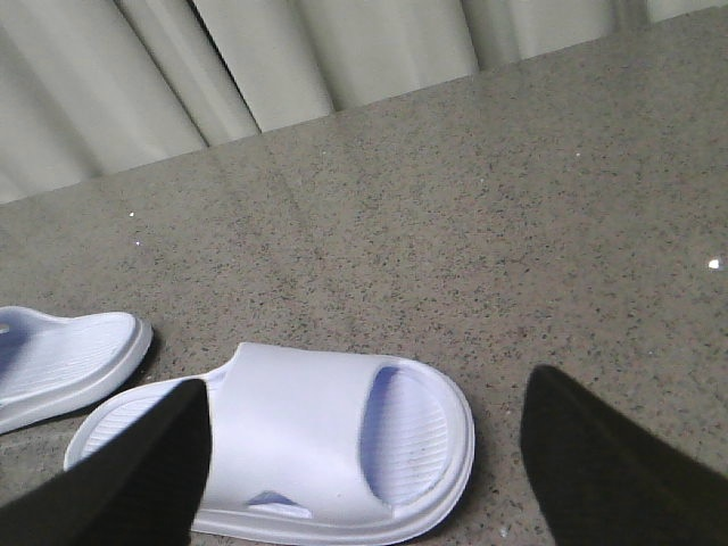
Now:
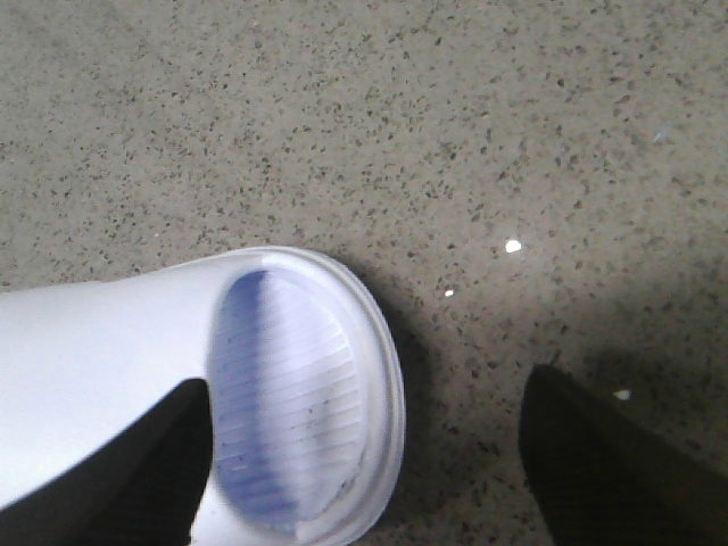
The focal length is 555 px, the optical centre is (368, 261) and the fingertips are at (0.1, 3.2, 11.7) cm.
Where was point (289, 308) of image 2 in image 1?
[408, 394]
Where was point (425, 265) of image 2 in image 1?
[496, 393]
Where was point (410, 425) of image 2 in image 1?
[473, 469]
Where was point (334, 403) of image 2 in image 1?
[428, 450]
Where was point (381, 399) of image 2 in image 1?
[461, 447]
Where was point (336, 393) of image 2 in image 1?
[430, 444]
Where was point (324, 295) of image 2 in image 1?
[434, 387]
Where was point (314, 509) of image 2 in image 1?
[408, 500]
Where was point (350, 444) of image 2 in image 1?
[436, 470]
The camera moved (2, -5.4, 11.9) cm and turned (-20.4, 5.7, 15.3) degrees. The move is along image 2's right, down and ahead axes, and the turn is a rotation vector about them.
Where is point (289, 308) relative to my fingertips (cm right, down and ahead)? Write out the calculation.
Match in image 1: (408, 394)
Lens distortion: small
With the camera's turn undone = (408, 394) rotated by (20.4, -5.7, -15.3) degrees = (359, 188)
Parallax in y = 188 − 308 = -120 px
Pixels from centre = 188 − 261 = -73 px
Depth = (focal length × move down − pixels from centre × move ahead) ÷ parallax = (555 × (-5.4) − (-73) × 11.9) ÷ (-120) = (-2997 − (-868.7)) ÷ (-120) = -2128.3 ÷ (-120) = 17.7 cm
Right of the camera = (x − centre x) × depth ÷ focal length = (289 − 368) × 17.7 ÷ 555 = -2.5 cm
Down from the camera = (y − centre y) × depth ÷ focal length = (308 − 261) × 17.7 ÷ 555 = 1.5 cm
Offset = (right, down, depth) − fingertips = (-2.5, 1.5, 17.7) − (0.1, 3.2, 11.7) = (-2.6, -1.7, 6.0) cm
Is that point where the fingertips would close? no
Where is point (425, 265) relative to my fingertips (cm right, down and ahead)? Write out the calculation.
Match in image 1: (496, 393)
Lens distortion: small
With the camera's turn undone = (496, 393) rotated by (20.4, -5.7, -15.3) degrees = (441, 164)
Parallax in y = 164 − 265 = -101 px
Pixels from centre = 164 − 261 = -97 px
Depth = (focal length × move down − pixels from centre × move ahead) ÷ parallax = (555 × (-5.4) − (-97) × 11.9) ÷ (-101) = (-2997 − (-1154.3)) ÷ (-101) = -1842.7 ÷ (-101) = 18.2 cm
Right of the camera = (x − centre x) × depth ÷ focal length = (425 − 368) × 18.2 ÷ 555 = 1.9 cm
Down from the camera = (y − centre y) × depth ÷ focal length = (265 − 261) × 18.2 ÷ 555 = 0.1 cm
Offset = (right, down, depth) − fingertips = (1.9, 0.1, 18.2) − (0.1, 3.2, 11.7) = (1.8, -3.1, 6.5) cm
Is that point where the fingertips would close? no
